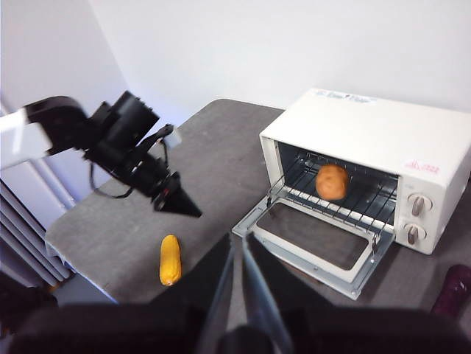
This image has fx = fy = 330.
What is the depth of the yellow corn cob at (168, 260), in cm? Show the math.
Physical size ≈ 4.0 cm
Opposite edges: (160, 260), (179, 260)
Size in the image = 179 - 160 = 19 px
Distance = focal length · physical size / size in the image = 330 · 4.0 / 19 = 69.5 cm
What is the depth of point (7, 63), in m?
1.241
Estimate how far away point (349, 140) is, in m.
0.614
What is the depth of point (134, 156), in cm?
52.2
